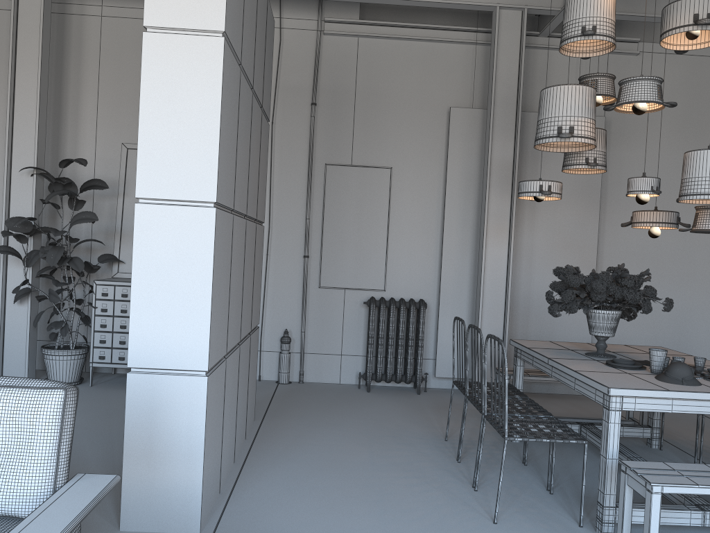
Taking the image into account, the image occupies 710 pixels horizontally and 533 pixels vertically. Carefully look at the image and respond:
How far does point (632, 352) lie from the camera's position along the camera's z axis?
14.9 ft

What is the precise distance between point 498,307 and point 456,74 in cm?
255

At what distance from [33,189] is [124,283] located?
1.21 m

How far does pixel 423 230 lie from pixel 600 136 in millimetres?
2449

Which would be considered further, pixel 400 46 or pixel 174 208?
pixel 400 46

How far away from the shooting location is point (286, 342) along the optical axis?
6484mm

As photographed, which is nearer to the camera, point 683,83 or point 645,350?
point 645,350

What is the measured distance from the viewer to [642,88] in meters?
3.73

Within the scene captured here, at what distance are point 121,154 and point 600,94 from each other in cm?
469

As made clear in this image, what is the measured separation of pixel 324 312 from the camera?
6.62 m

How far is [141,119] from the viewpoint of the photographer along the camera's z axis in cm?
295

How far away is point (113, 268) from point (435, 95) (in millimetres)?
3864

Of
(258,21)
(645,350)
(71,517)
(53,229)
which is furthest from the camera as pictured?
(53,229)

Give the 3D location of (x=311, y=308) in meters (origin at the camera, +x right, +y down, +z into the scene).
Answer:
(-0.47, 0.45, 6.62)

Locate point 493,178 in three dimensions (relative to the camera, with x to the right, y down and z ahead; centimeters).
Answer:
(136, -87, 603)

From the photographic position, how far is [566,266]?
4.51 metres

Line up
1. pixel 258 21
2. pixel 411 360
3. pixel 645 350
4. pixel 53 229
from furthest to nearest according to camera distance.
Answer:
pixel 411 360
pixel 53 229
pixel 645 350
pixel 258 21

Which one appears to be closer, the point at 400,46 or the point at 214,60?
the point at 214,60

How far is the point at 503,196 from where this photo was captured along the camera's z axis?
19.8 ft

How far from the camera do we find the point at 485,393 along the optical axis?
3744mm

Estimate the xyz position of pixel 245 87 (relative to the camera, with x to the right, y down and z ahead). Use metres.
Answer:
(-0.65, -1.06, 3.65)

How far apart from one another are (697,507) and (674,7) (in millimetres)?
3138

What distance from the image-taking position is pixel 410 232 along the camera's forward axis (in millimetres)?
6635
